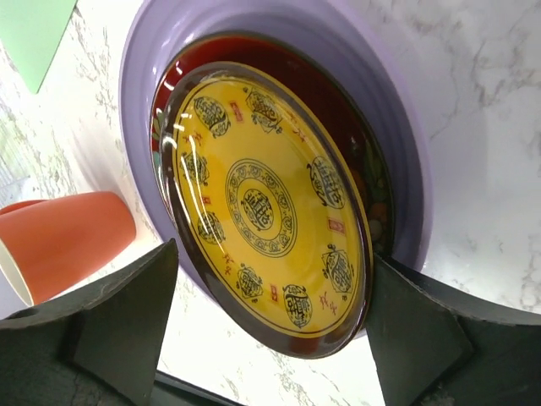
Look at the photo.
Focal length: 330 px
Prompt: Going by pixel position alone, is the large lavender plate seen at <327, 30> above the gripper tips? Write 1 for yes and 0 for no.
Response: 1.

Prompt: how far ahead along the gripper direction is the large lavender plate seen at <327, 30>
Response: Around 2.5 in to go.

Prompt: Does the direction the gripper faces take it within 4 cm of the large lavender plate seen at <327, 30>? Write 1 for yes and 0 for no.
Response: 0

